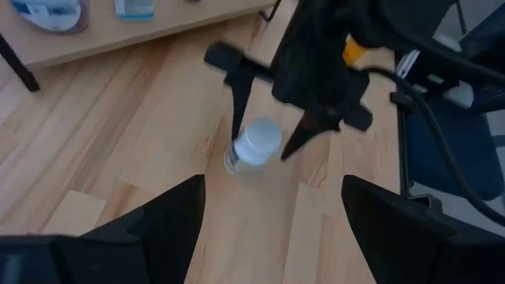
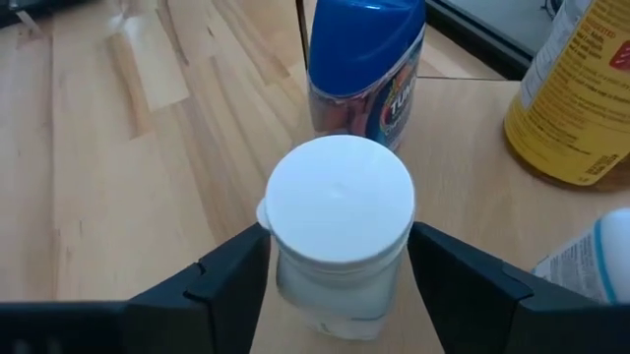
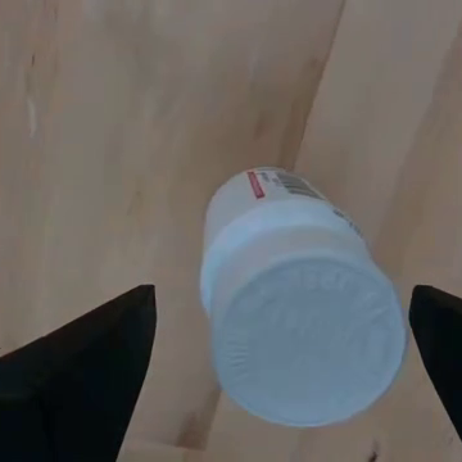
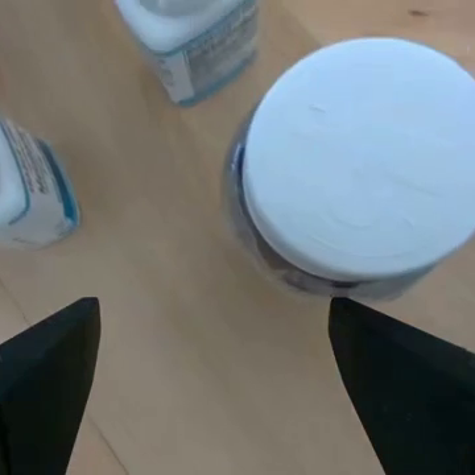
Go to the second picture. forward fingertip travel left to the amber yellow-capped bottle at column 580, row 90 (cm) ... 3.6
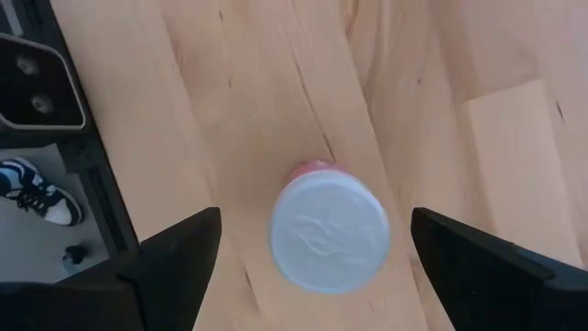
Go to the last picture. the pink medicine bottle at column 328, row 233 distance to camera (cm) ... 9.1
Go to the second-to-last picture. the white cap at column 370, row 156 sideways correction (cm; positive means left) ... -2.7
